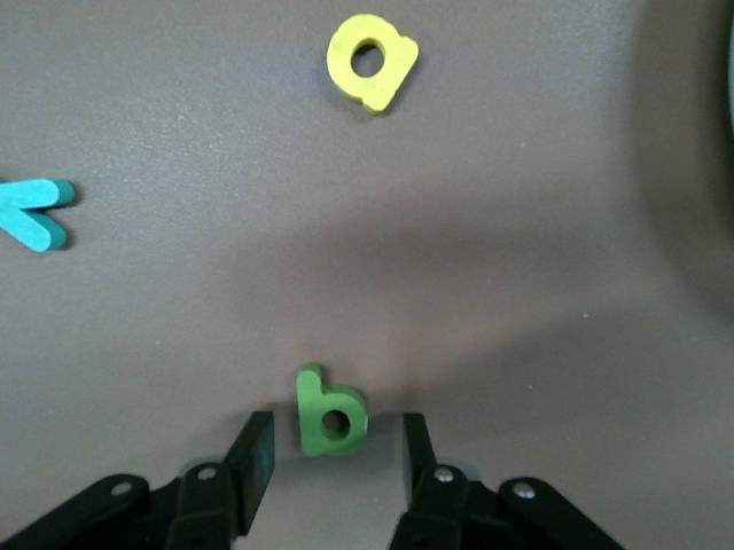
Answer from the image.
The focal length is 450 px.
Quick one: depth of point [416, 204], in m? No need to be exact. 0.15 meters
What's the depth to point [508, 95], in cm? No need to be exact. 15 centimeters
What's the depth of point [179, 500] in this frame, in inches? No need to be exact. 4 inches
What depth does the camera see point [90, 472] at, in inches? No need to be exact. 6 inches
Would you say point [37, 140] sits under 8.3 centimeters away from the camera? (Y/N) N
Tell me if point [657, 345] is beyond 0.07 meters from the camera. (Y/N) Y
